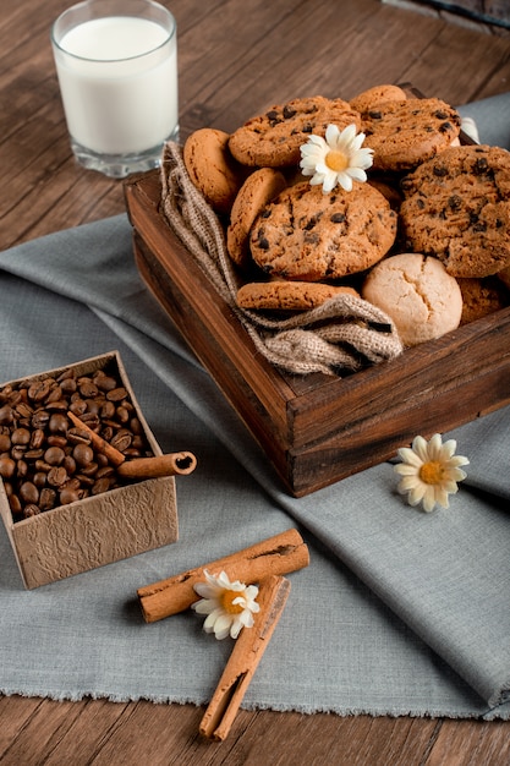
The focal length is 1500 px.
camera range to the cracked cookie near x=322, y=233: 70.7 cm
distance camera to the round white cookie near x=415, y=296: 70.1 cm
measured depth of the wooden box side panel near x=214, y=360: 77.9 cm
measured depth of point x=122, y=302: 83.8 cm
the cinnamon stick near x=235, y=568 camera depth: 69.8 cm
